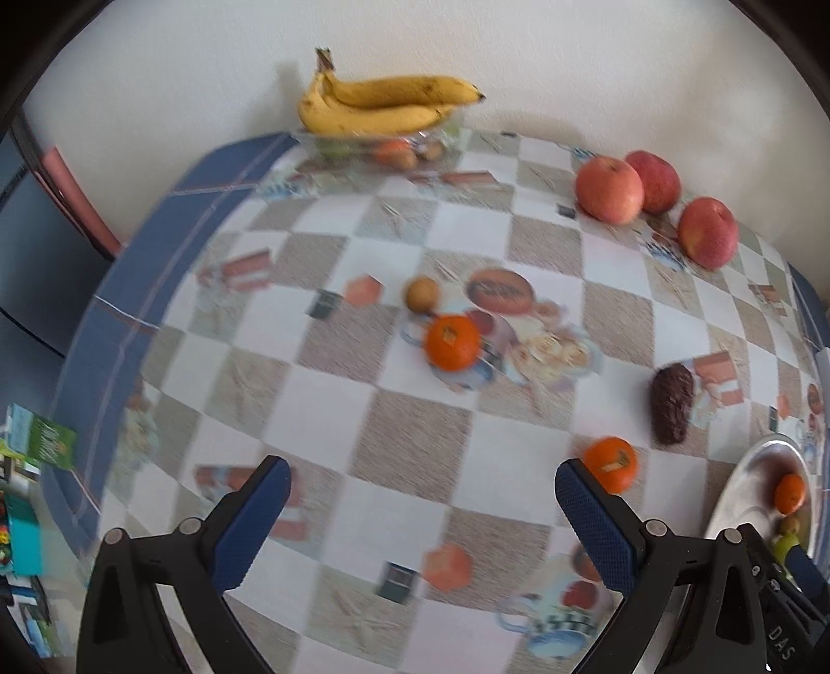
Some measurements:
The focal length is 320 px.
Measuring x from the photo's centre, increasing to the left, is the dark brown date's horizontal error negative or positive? negative
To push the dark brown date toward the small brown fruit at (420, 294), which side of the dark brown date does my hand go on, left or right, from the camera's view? right
